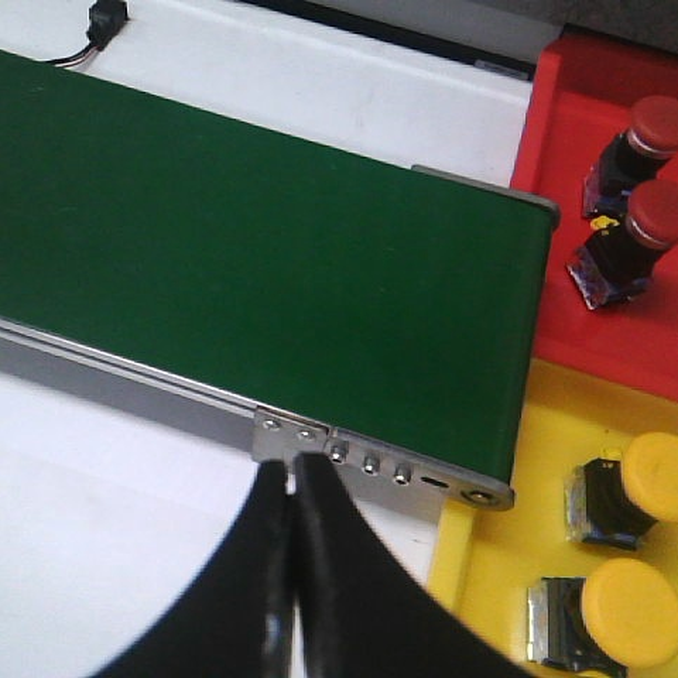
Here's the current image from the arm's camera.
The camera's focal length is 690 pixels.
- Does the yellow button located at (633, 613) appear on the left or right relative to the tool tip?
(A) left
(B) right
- (B)
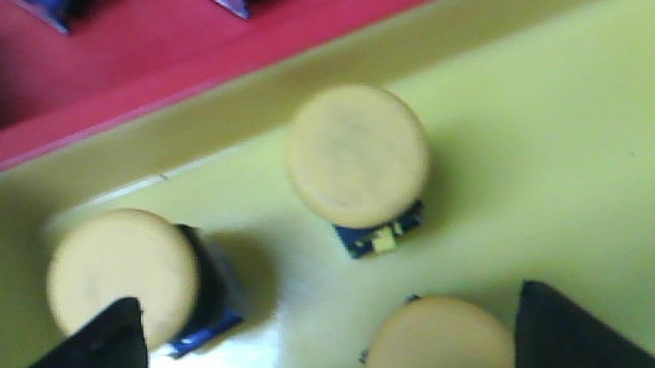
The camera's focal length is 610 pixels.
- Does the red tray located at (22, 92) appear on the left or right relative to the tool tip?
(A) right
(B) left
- (B)
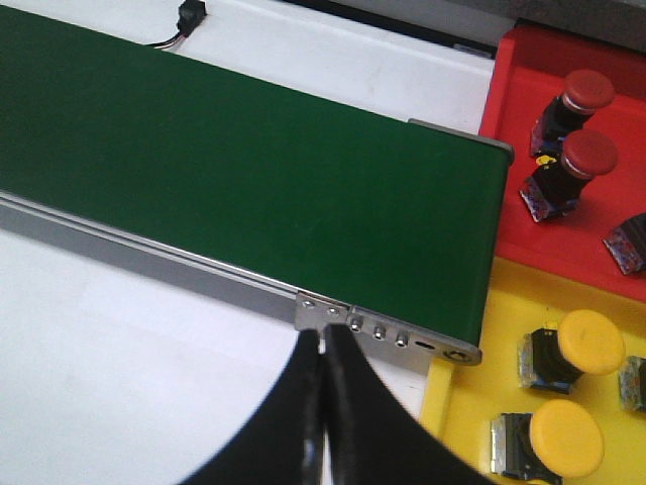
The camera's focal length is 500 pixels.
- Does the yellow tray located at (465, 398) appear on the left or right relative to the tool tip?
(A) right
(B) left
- (A)
